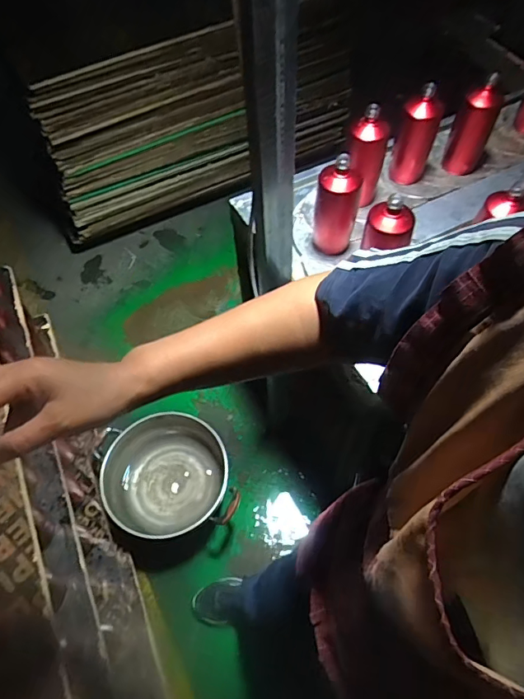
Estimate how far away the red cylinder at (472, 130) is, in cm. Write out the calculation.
Opposite edges: (496, 72), (454, 175)
Actual size: about 24.8 cm
Apparent size = sqrt((496 - 454)^2 + (175 - 72)^2) = 111 px
Focal length: about 470 px
Distance = focal length * actual size / apparent size = 470 * 24.8 / 111 = 105.0 cm
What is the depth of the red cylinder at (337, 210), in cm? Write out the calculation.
Opposite edges: (344, 153), (328, 256)
Actual size: about 20.4 cm
Apparent size = sqrt((344 - 328)^2 + (256 - 153)^2) = 104 px
Distance = focal length * actual size / apparent size = 470 * 20.4 / 104 = 92.2 cm
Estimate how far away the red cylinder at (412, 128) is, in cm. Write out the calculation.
Opposite edges: (432, 82), (399, 184)
Actual size: about 23.2 cm
Apparent size = sqrt((432 - 399)^2 + (184 - 82)^2) = 107 px
Distance = focal length * actual size / apparent size = 470 * 23.2 / 107 = 101.9 cm
